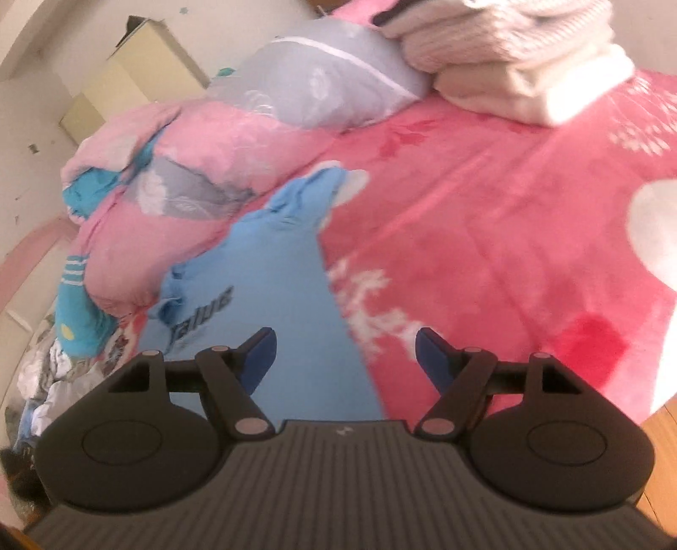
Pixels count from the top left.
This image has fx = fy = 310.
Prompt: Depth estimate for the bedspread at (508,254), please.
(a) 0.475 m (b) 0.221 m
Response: b

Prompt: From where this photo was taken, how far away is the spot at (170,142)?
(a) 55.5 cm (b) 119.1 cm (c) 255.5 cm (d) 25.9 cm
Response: a

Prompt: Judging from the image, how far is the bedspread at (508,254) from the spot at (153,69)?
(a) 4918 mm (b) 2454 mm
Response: b

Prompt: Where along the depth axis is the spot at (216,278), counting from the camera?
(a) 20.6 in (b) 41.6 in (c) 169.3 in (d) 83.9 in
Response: a

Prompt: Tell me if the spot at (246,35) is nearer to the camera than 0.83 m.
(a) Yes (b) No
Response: b

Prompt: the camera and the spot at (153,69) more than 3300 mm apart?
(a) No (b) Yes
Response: a

